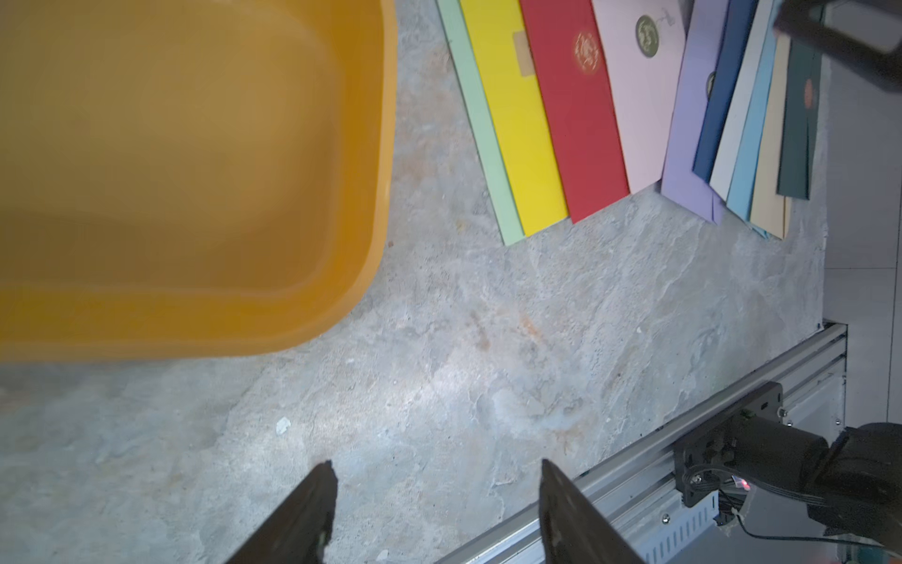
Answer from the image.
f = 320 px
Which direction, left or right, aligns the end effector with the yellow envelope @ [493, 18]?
right

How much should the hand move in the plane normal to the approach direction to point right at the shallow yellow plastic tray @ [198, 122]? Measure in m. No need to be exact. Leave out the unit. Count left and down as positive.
0.12, -0.09

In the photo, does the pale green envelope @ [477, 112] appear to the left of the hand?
no

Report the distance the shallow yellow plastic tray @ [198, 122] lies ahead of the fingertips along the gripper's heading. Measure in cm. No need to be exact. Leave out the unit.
11

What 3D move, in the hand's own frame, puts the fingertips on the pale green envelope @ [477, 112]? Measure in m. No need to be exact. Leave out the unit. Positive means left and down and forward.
-0.03, -0.09, 0.18

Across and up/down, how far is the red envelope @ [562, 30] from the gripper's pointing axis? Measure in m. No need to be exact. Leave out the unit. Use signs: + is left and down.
-0.09, -0.14

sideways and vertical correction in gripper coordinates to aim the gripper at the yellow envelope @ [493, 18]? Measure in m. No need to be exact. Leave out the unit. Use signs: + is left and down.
-0.04, -0.15

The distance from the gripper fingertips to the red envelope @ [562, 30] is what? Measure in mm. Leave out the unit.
283

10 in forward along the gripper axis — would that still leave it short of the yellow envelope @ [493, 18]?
no

